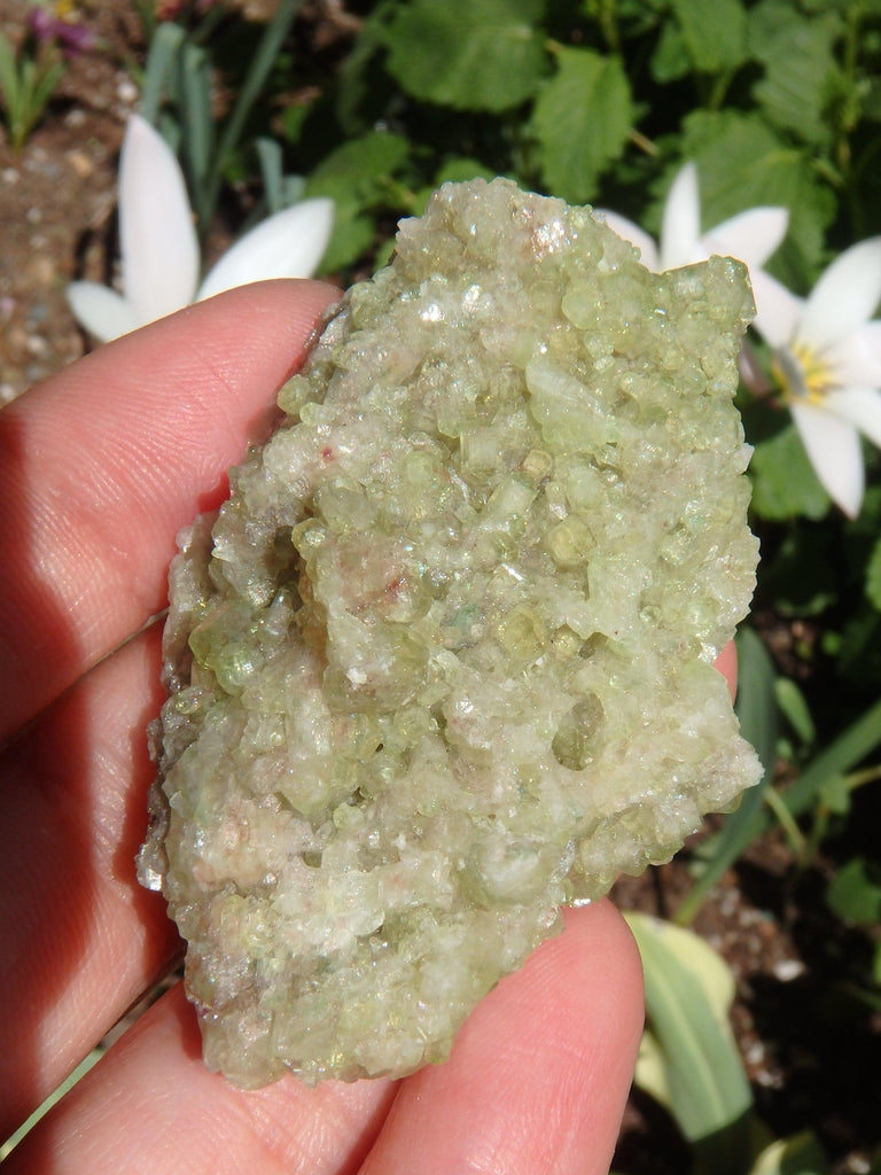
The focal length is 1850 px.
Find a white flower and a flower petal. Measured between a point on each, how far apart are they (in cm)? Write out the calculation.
White flower: pixel (178, 243), depth: about 34.1 cm
Flower petal: pixel (155, 225), depth: about 34.1 cm
Gap across the image: about 0.5 cm
Depth gap = 34.1 - 34.1 = 0.0 cm
Total distance = sqrt(gap across the image^2 + depth gap^2) = sqrt(0.5^2 + 0.0^2) = 0.5 cm
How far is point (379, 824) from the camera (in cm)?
25.3
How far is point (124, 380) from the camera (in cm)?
29.0
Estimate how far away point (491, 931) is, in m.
0.254
